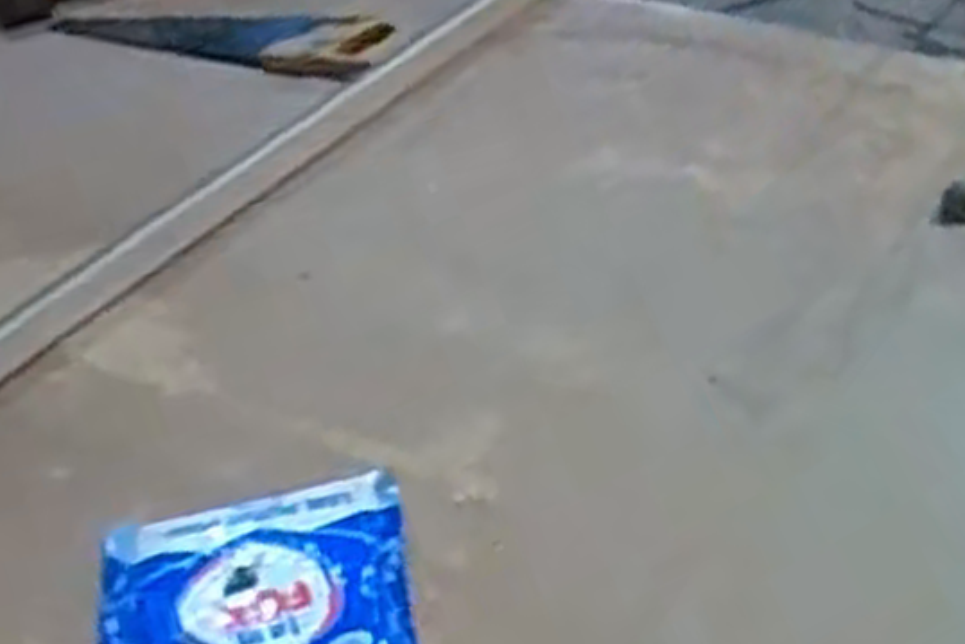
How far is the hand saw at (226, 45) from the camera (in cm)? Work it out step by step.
Edges: (53, 30), (385, 43)
True size ~ 34.1 cm
Apparent size = sqrt((385 - 53)**2 + (43 - 30)**2) = 332 px
Focal length ~ 1420 px
Distance from the camera = focal length * true size / apparent size = 1420 * 34.1 / 332 = 145.8 cm
